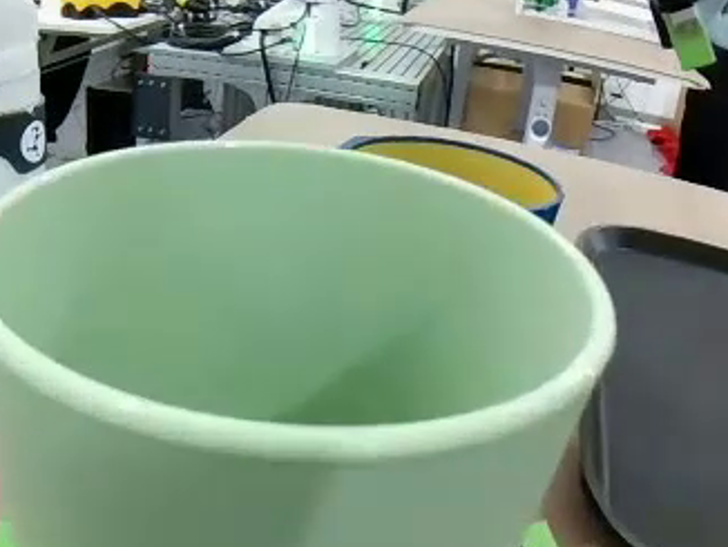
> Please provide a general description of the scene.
A pale green container dominates the foreground, with a blue-rimmed item with a yellow interior behind it and a dark tray to the right. These items are at a light-coloured table in what appears to be a workshop or laboratory. Cables, equipment and further tables are visible in the background.
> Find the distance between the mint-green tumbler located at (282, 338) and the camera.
Looks like 0.13 m.
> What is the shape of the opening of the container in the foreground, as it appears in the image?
Oval
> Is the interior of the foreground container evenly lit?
No, a darker shadow falls across part of its interior.
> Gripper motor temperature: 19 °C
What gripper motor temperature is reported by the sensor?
19 °C
